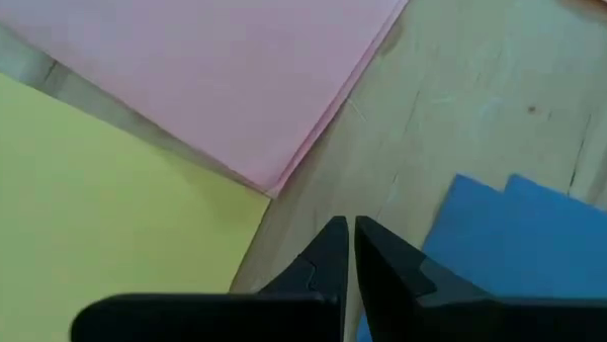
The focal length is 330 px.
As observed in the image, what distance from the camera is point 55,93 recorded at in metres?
0.139

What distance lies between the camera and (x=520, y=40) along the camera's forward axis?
12.1 centimetres

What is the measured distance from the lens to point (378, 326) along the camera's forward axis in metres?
0.069

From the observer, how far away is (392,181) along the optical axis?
0.389ft

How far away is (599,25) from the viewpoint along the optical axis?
0.119m

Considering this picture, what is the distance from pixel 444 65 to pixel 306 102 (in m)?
0.054

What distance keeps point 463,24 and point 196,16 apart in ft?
0.349

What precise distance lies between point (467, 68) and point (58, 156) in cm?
16.5

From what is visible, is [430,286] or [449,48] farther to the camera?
[449,48]

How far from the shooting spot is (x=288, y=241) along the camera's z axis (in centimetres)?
11.9

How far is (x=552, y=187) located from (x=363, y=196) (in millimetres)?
67

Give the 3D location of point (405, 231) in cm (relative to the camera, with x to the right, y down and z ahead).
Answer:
(3.6, 2.2, 11.6)

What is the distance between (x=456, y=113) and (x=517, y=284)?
64 millimetres

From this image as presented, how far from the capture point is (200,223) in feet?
0.408

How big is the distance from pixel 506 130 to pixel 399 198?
0.154 ft

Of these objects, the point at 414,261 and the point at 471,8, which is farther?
the point at 471,8

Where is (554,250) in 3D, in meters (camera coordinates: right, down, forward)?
(0.087, 0.028, 0.109)

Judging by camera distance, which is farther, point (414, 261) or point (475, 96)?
point (475, 96)

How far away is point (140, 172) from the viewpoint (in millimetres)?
130

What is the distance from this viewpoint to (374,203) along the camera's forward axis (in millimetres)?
118

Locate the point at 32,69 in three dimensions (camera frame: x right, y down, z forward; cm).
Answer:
(-11.4, -4.3, 14.1)
